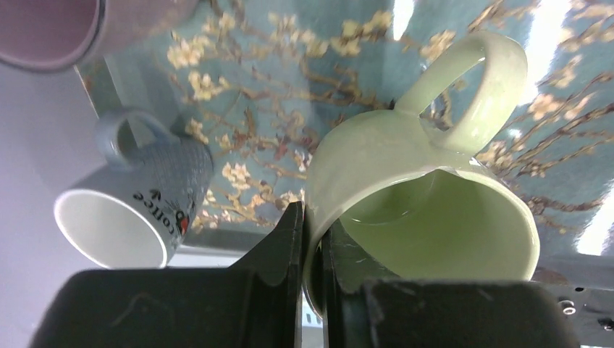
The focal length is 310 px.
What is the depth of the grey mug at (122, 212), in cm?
19.3
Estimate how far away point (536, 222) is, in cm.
23.3
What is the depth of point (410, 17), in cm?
16.9
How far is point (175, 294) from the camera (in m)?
0.03
